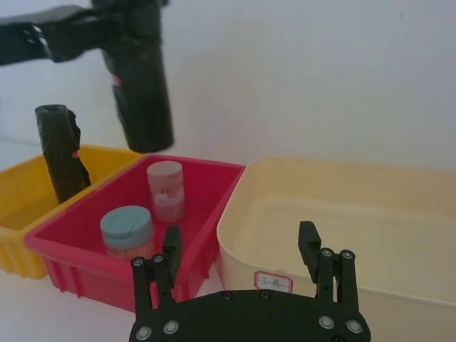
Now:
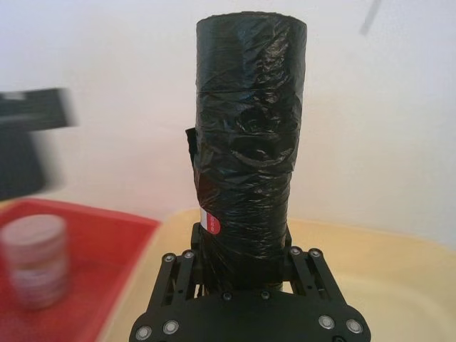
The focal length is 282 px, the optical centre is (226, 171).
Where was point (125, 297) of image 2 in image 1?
[231, 202]
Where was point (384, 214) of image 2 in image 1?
[442, 157]
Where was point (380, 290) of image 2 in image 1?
[436, 221]
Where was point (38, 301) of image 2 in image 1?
[170, 217]
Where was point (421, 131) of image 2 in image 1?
out of view
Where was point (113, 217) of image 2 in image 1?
[211, 164]
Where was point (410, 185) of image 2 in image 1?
out of view
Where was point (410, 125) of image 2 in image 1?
out of view
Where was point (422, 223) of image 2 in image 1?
out of view
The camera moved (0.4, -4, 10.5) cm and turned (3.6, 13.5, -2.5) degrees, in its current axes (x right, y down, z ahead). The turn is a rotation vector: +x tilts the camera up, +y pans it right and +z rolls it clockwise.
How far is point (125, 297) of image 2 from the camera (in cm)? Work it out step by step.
In image 1: (231, 202)
Lens distortion: small
Corrected for the turn = (231, 202) rotated by (-3.6, -13.5, 2.5) degrees = (161, 220)
Parallax in y = 220 − 297 = -77 px
Pixels from centre = 220 − 171 = 49 px
Depth = (focal length × move down − pixels from centre × move ahead) ÷ parallax = (282 × (-4) − 49 × 10.5) ÷ (-77) = (-1128 − 514.5) ÷ (-77) = -1642.5 ÷ (-77) = 21.3 cm
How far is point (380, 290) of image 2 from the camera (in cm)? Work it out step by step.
In image 1: (436, 221)
Lens distortion: small
Corrected for the turn = (436, 221) rotated by (-3.6, -13.5, 2.5) degrees = (346, 239)
Parallax in y = 239 − 290 = -51 px
Pixels from centre = 239 − 171 = 68 px
Depth = (focal length × move down − pixels from centre × move ahead) ÷ parallax = (282 × (-4) − 68 × 10.5) ÷ (-51) = (-1128 − 714) ÷ (-51) = -1842 ÷ (-51) = 36.1 cm
